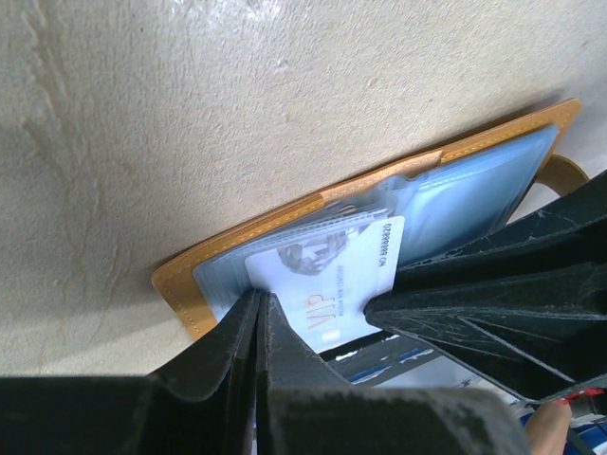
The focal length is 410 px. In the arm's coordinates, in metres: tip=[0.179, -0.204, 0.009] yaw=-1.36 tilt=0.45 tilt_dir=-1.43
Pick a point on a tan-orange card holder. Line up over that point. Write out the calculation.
Tan-orange card holder: pixel (561, 174)
Going straight down, the gripper lands at: (251, 281)
Offset right in the picture ≈ 0.141 m
Offset up in the picture ≈ 0.011 m
Picture right, in the arm's axes = (cos(yaw), sin(yaw)) = (cos(-1.36), sin(-1.36)) = (0.209, -0.978)
Picture up, in the arm's axes = (-sin(yaw), cos(yaw)) = (0.978, 0.209)
Move = offset right × picture right + offset up × picture up = 0.141 × (0.209, -0.978) + 0.011 × (0.978, 0.209) = (0.040, -0.136) m
Target = tip + move = (0.179, -0.204) + (0.040, -0.136) = (0.219, -0.340) m
Distance to move = √(0.040² + (-0.136)²) = 0.142 m
Lined up to begin with (within 0.02 m)? 0.142 ≥ 0.02, so no
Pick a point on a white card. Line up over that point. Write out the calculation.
White card: pixel (326, 272)
Going straight down, the gripper lands at: (251, 281)
Offset right in the picture ≈ 0.024 m
Offset up in the picture ≈ 0.007 m
Picture right, in the arm's axes = (cos(yaw), sin(yaw)) = (cos(-1.36), sin(-1.36)) = (0.209, -0.978)
Picture up, in the arm's axes = (-sin(yaw), cos(yaw)) = (0.978, 0.209)
Move = offset right × picture right + offset up × picture up = 0.024 × (0.209, -0.978) + 0.007 × (0.978, 0.209) = (0.012, -0.022) m
Target = tip + move = (0.179, -0.204) + (0.012, -0.022) = (0.191, -0.226) m
Distance to move = √(0.012² + (-0.022)²) = 0.025 m
Lined up to begin with (within 0.02 m)? 0.025 ≥ 0.02, so no
